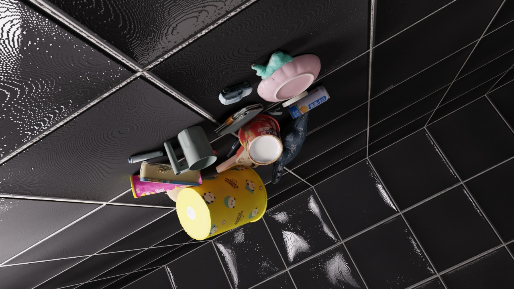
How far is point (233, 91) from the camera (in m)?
0.92
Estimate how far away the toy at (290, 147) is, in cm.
135.6
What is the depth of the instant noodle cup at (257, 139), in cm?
114.6
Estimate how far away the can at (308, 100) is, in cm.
118.2
